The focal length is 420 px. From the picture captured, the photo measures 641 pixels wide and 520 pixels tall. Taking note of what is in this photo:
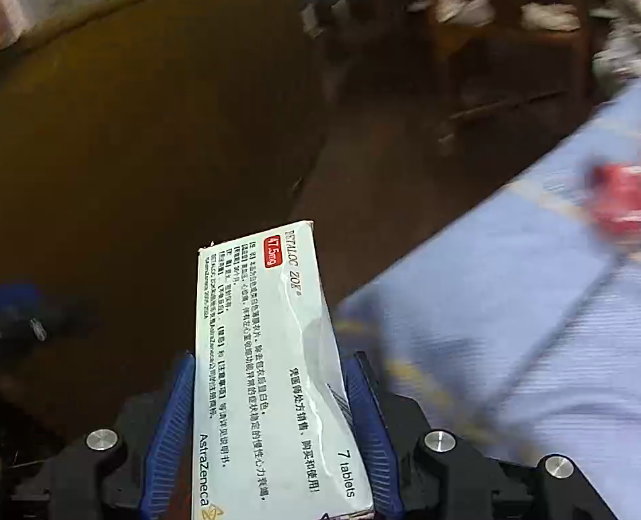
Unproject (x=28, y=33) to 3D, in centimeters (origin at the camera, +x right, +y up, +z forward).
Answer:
(-29.7, 24.0, 30.4)

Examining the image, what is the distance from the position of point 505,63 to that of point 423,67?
1.462 ft

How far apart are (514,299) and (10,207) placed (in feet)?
1.424

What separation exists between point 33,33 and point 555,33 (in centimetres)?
108.5

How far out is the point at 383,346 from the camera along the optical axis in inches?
8.21

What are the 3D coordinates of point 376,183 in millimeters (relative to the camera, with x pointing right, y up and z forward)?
(164, 217, 1169)

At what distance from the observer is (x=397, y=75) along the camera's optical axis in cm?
180.0

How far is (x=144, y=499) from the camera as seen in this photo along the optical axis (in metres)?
0.060

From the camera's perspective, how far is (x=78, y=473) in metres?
0.059

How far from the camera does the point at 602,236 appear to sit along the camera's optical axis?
0.704 ft

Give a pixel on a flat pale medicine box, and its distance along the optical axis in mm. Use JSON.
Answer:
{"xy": [272, 372], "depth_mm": 107}

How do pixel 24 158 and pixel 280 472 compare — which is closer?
pixel 280 472

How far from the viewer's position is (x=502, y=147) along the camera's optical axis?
1.200m

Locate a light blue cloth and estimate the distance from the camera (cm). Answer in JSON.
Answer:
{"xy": [574, 338], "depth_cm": 17.2}

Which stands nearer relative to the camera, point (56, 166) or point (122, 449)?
point (122, 449)

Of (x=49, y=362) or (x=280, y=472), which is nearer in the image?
(x=280, y=472)

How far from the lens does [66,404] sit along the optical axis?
16.15 inches

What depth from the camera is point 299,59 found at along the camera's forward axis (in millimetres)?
1079

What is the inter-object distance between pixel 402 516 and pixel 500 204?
232mm
